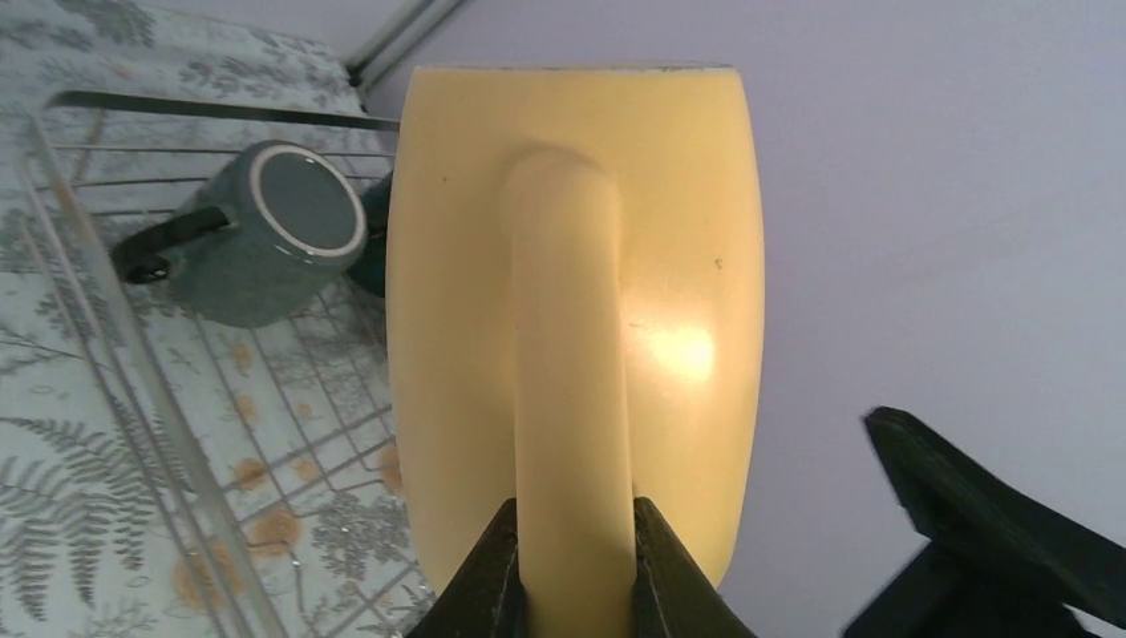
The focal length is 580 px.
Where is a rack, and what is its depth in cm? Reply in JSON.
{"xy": [80, 266], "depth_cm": 32.6}
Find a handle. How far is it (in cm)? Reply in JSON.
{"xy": [571, 399], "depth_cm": 6.7}
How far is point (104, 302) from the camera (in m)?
0.328
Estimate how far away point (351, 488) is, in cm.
40.8
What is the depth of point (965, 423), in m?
0.459
